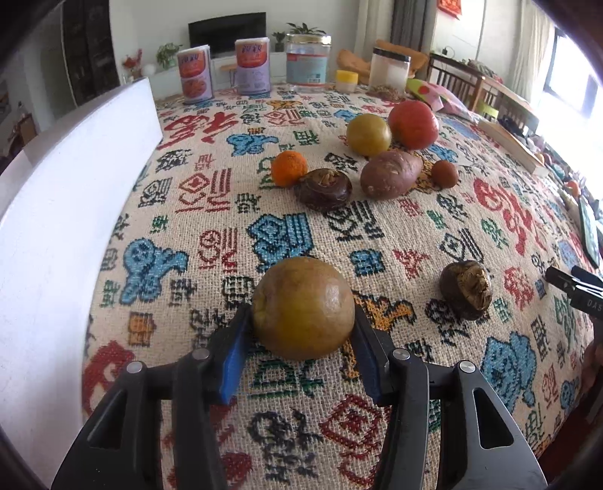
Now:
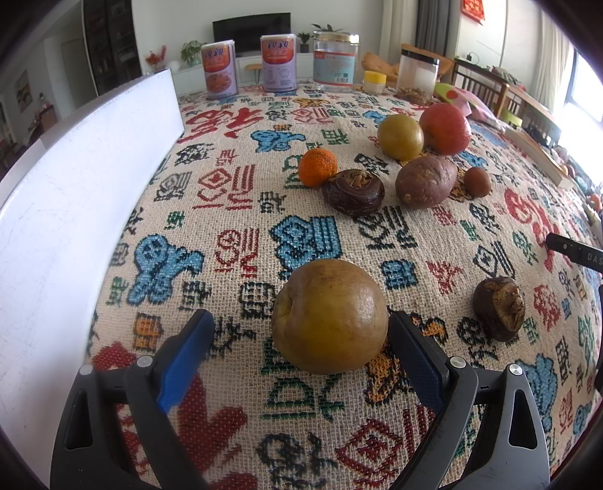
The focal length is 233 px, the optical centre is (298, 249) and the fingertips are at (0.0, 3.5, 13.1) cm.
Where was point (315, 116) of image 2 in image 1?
[287, 118]
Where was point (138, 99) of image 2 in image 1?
[119, 110]
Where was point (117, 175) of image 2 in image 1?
[102, 184]
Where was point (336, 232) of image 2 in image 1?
[307, 227]
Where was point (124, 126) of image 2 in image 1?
[107, 137]
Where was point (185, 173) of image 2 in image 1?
[166, 179]
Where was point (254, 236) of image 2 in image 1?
[233, 235]
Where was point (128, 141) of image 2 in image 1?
[111, 151]
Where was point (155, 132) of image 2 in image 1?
[134, 141]
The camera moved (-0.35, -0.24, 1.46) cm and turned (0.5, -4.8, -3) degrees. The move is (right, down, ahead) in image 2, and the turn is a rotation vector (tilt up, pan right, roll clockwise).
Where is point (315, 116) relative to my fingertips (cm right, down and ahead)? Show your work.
In image 1: (287, 118)
Lens distortion: too large to triangulate
Estimated depth ≈ 28.1 cm
Right of the camera ≈ 2.3 cm
Down from the camera ≈ -18.2 cm
From the fingertips = (right, down, depth) - fingertips = (2.3, -18.2, 28.1) - (0.0, 3.5, 13.1) = (2.3, -21.7, 15.0) cm
If I closed now, would that point be between the fingertips? no
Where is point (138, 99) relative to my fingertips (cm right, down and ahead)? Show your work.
In image 1: (119, 110)
Lens distortion: too large to triangulate
Estimated depth ≈ 14.7 cm
Right of the camera ≈ -15.3 cm
Down from the camera ≈ -14.3 cm
From the fingertips = (right, down, depth) - fingertips = (-15.3, -14.3, 14.7) - (0.0, 3.5, 13.1) = (-15.3, -17.8, 1.6) cm
If I closed now, would that point be between the fingertips? no
